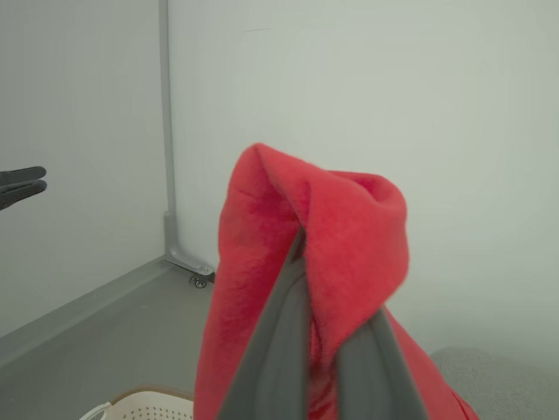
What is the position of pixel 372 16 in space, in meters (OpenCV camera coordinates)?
(0.206, -0.429, 0.612)

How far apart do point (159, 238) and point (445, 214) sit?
0.960 metres

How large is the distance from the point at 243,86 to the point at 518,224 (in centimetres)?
78.3

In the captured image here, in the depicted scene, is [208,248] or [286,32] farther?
[208,248]

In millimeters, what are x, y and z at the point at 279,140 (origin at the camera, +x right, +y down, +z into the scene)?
(1, -197, 827)

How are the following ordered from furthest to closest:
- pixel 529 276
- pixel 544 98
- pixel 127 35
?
pixel 127 35, pixel 529 276, pixel 544 98

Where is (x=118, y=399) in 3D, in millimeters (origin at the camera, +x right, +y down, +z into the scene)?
(-301, 356, 558)

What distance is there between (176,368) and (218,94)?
0.794 m

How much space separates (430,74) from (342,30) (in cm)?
22.9

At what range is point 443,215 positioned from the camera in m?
0.649

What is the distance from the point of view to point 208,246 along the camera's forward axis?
110.2cm

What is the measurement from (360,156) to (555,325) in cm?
59.6

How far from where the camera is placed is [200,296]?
3.493 ft

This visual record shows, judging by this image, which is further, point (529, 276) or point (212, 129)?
point (212, 129)

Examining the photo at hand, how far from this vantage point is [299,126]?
0.785 m

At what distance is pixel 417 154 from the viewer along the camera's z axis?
0.642m

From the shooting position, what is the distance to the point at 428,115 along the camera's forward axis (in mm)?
608

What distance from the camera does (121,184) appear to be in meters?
0.939

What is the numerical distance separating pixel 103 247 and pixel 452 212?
1.000 metres

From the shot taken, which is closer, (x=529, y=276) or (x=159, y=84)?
(x=529, y=276)

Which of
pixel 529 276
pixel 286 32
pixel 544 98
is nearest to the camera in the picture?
pixel 544 98

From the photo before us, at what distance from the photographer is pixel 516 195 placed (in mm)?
559

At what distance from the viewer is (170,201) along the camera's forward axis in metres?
1.116
